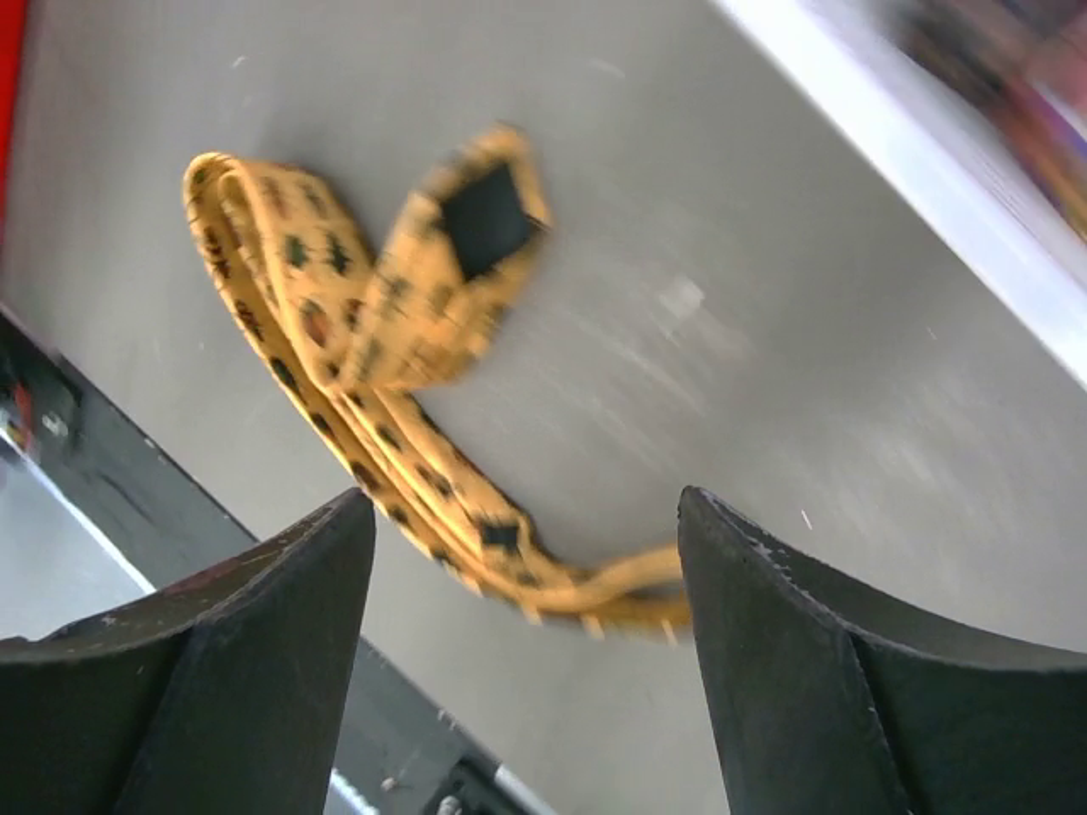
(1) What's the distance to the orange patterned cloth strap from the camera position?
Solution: Estimated at 34.7 cm.
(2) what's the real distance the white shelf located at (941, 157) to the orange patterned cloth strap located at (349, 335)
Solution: Straight line: 27.3 cm.
